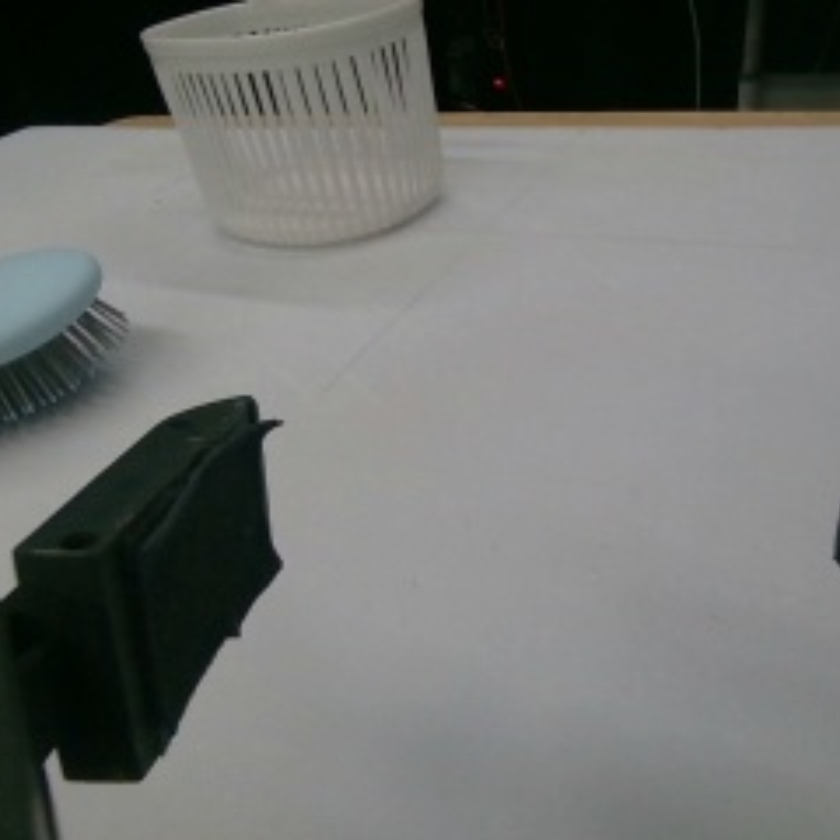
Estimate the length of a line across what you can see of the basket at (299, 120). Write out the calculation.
Real size ≈ 11.7 cm
Opposite edges: (183, 138), (432, 102)
Size in the image = sqrt((432 - 183)^2 + (138 - 102)^2) = 252 px
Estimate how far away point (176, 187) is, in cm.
46.9
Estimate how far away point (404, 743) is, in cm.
15.2
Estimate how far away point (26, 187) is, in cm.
51.1
